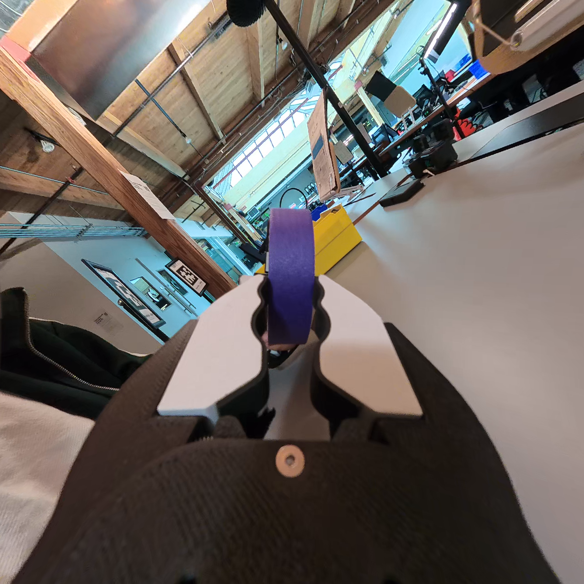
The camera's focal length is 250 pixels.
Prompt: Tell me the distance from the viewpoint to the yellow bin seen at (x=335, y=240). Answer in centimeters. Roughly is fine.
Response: 58 cm.

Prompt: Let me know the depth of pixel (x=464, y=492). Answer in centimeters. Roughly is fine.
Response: 5 cm.

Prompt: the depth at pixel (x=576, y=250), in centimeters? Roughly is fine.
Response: 19 cm.

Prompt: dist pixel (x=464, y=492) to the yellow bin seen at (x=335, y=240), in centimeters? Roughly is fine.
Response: 56 cm.

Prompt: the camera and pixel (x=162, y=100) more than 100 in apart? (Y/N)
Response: Y.

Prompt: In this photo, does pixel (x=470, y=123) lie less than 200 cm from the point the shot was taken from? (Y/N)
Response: N.

